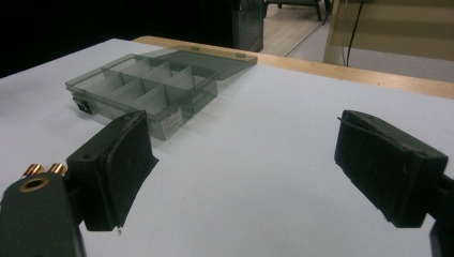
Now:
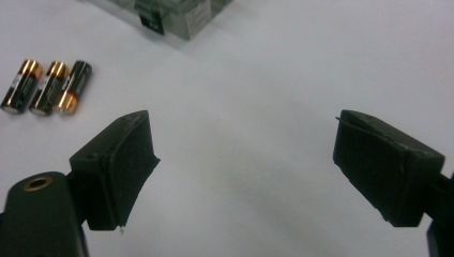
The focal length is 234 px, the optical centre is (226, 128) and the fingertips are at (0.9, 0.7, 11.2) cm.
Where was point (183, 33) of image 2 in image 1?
[160, 135]
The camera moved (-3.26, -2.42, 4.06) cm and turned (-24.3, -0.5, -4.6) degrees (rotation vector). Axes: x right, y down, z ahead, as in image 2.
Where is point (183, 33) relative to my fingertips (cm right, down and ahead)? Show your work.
Same point in image 1: (160, 135)
Lens distortion: small
Without the rotation = (160, 135) rotated by (24.3, 0.5, 4.6) degrees = (160, 25)
Shift in x = 160 − 183 = -23 px
Pixels from centre = 160 − 226 = -66 px
Depth = (focal length × move right − pixels from centre × move ahead) / shift = (234 × (-3.26) − (-66) × 4.06) / (-23) = (-762.84 − (-267.96)) / (-23) = -494.88 / (-23) = 21.5 cm
Right of the camera = (x − centre x) × depth / focal length = (183 − 226) × 21.5 / 234 = -4.0 cm
Down from the camera = (y − centre y) × depth / focal length = (33 − 128) × 21.5 / 234 = -8.7 cm
From the fingertips = (right, down, depth) − fingertips = (-4.0, -8.7, 21.5) − (0.9, 0.7, 11.2) = (-4.9, -9.4, 10.3) cm
If I closed now, would that point be between the fingertips? no
